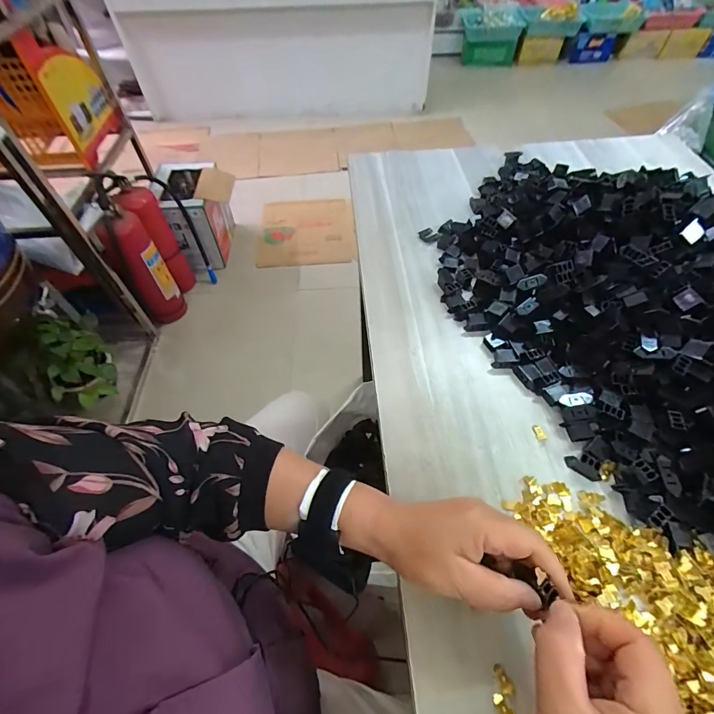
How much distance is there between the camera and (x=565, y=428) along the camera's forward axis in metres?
0.37

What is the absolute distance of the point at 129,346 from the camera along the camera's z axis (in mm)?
1376

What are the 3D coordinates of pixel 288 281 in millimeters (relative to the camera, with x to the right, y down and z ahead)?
(-284, -313, 1592)

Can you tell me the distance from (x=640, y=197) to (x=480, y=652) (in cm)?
45.0

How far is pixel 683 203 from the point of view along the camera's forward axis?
385mm

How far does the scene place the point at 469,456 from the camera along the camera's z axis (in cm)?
36.5

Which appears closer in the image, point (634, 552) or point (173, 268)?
point (634, 552)

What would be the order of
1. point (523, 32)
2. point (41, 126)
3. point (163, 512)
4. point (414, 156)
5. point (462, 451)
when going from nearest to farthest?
point (163, 512), point (462, 451), point (414, 156), point (41, 126), point (523, 32)

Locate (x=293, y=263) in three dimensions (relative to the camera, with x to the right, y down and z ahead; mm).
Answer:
(-278, -410, 1672)

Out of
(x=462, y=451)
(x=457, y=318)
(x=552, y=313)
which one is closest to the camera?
(x=462, y=451)

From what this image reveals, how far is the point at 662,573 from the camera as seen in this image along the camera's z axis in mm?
298

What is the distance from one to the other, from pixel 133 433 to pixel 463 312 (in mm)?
356

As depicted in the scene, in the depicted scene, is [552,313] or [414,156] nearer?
[552,313]

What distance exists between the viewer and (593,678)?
0.751 feet

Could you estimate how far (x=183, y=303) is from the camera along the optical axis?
147.2 cm

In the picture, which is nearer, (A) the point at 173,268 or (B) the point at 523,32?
(A) the point at 173,268

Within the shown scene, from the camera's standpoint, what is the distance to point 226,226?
1.64m

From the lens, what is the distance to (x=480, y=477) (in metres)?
0.35

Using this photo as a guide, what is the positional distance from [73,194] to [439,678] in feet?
5.09

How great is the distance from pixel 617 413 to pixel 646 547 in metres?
0.11

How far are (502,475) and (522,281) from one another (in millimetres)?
220

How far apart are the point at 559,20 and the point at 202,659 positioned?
9.709 feet

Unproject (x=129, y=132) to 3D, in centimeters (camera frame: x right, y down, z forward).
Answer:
(-88.8, -87.9, 149.5)
